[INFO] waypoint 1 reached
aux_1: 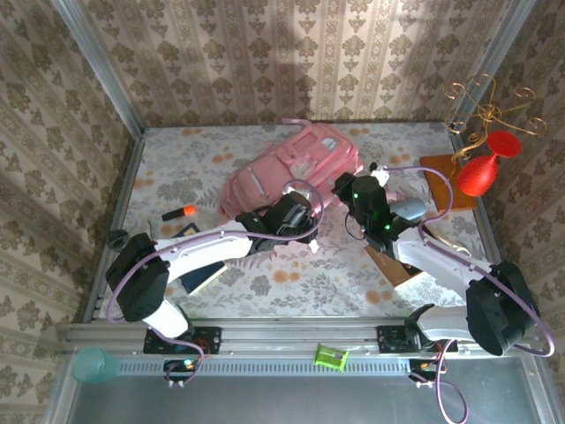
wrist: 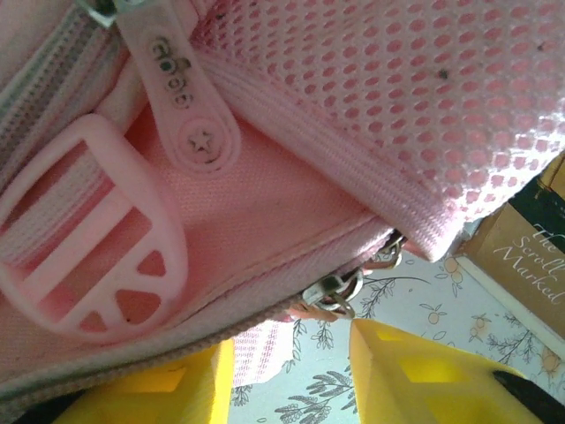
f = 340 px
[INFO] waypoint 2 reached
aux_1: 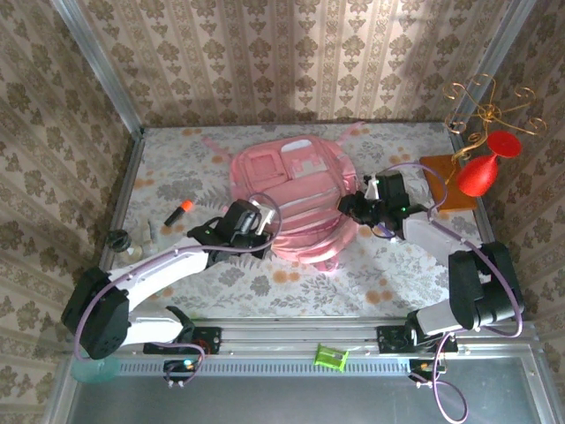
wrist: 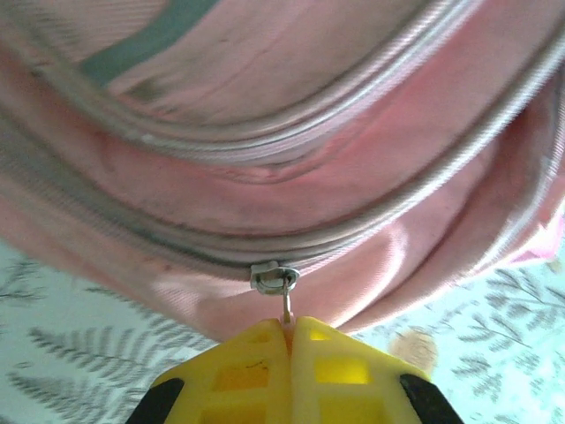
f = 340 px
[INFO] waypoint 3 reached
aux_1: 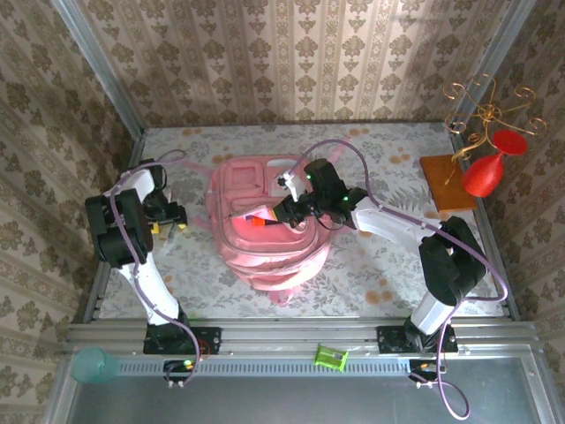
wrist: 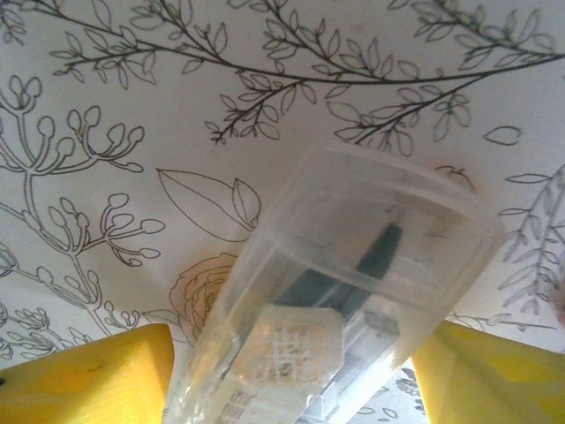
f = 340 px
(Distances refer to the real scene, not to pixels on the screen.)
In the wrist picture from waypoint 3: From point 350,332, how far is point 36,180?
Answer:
roughly 80 mm
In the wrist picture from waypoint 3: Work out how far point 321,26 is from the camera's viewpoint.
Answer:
roughly 61 mm
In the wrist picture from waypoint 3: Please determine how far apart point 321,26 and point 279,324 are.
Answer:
roughly 62 mm
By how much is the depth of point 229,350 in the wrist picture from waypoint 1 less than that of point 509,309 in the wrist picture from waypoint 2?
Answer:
126 mm
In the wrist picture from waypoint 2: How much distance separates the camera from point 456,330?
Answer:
roughly 204 mm
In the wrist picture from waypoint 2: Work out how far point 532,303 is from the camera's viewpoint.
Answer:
roughly 219 mm
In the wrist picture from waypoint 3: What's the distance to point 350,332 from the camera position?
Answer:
roughly 80 mm
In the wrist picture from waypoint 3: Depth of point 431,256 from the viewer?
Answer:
roughly 77 mm
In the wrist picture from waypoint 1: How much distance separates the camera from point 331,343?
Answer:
roughly 216 mm
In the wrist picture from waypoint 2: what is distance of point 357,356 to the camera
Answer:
roughly 72 mm
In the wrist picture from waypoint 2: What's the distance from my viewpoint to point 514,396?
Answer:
roughly 205 mm
